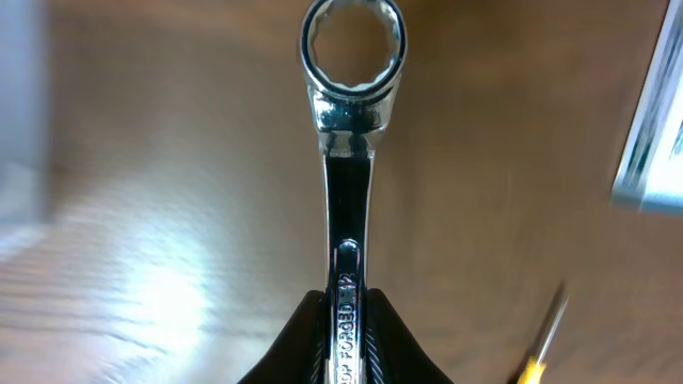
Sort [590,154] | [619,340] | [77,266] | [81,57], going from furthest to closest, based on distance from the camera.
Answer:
[619,340], [590,154], [77,266], [81,57]

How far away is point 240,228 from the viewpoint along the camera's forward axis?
19.5 centimetres

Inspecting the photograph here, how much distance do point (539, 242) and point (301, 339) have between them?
0.20m

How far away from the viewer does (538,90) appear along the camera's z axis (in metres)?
0.20

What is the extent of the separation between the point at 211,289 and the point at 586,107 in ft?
0.81

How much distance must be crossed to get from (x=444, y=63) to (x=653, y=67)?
4.99 inches

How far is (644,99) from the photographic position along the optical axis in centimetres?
20.3

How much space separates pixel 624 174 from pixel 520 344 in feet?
0.42

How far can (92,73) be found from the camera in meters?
0.17

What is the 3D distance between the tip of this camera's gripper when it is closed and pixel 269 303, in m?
0.12

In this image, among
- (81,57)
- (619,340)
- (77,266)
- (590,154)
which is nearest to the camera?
(81,57)

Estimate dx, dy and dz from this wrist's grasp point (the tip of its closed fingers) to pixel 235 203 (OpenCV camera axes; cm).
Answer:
(-5.7, -2.8, 9.7)

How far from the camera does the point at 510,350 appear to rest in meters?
0.23

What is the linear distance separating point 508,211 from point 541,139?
0.154ft

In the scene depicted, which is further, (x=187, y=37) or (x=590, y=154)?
(x=590, y=154)

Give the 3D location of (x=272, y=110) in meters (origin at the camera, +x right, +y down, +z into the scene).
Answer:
(-0.035, -0.043, 0.184)

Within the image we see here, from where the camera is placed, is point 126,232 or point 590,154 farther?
point 590,154

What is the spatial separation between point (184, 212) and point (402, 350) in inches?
6.34

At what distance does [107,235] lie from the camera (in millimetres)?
187

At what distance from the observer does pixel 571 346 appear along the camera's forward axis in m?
0.24

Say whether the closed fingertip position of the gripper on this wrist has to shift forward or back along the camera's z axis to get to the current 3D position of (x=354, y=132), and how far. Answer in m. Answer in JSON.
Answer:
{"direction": "back", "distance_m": 0.017}

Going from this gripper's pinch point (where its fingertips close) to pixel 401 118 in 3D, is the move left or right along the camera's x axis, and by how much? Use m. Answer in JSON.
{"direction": "right", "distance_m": 0.035}

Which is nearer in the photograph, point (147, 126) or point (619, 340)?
point (147, 126)

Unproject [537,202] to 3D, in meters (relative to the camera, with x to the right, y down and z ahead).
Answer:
(0.123, 0.007, 0.212)

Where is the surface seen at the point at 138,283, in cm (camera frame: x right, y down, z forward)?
(-11.3, 5.2, 19.4)

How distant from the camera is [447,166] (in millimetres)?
201

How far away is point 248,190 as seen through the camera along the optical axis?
0.626 ft
